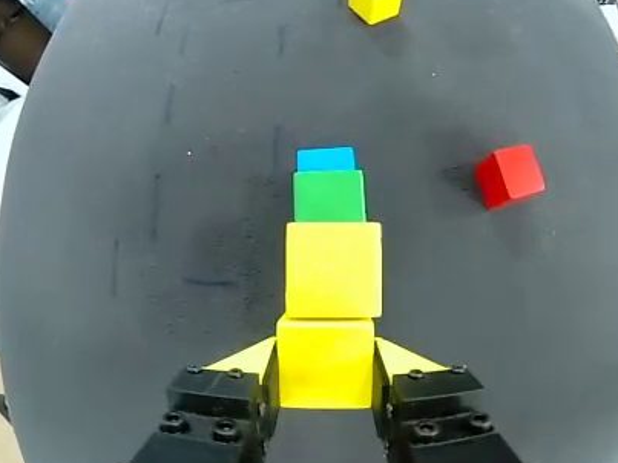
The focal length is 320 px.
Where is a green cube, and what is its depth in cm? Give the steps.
Pixel: (328, 195)
Edges: (295, 196), (364, 196)
Apparent span = 364 − 295 = 69 px
True span ≈ 2.9 cm
Distance = focal length × true span ÷ apparent span = 320 × 2.9 ÷ 69 = 13.4 cm
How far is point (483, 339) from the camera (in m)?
0.179
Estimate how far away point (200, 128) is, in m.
0.207
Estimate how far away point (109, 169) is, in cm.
20.4
